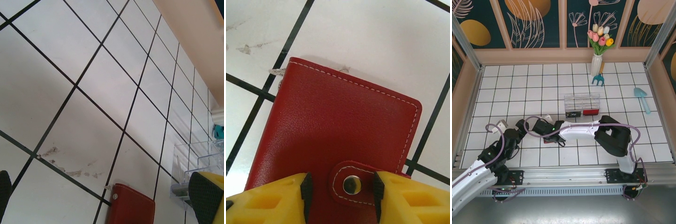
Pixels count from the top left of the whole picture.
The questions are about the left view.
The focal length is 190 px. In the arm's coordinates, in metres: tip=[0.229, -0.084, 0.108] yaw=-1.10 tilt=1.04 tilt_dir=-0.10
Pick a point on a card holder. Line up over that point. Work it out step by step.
Card holder: pixel (132, 206)
Where the gripper would land: (21, 179)
Gap right in the image ≈ 0.139 m
Gap up in the image ≈ -0.031 m
Image right, in the arm's axes = (cos(yaw), sin(yaw)) = (cos(-1.10), sin(-1.10)) = (0.454, -0.891)
Image up, in the arm's axes = (-sin(yaw), cos(yaw)) = (0.891, 0.454)
Move = gap right · image right + gap up · image up = 0.139 · (0.454, -0.891) + (-0.031) · (0.891, 0.454) = (0.035, -0.138) m
Goal = tip + move = (0.229, -0.084) + (0.035, -0.138) = (0.264, -0.222) m
Distance to move = √(0.035² + (-0.138)²) = 0.142 m
Lined up to begin with (within 0.02 m)? 0.142 ≥ 0.02, so no
